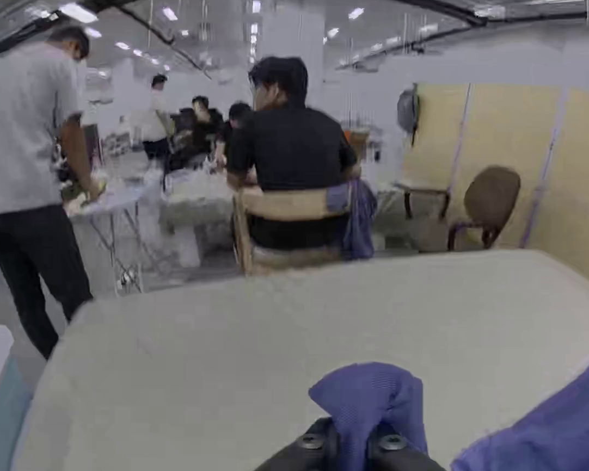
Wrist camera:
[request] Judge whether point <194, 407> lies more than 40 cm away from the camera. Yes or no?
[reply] Yes.
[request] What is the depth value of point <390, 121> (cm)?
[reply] 358.7 cm.
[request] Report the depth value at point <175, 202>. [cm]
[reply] 194.7 cm.
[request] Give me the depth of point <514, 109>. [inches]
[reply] 65.9 in.
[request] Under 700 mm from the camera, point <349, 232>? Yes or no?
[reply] No.
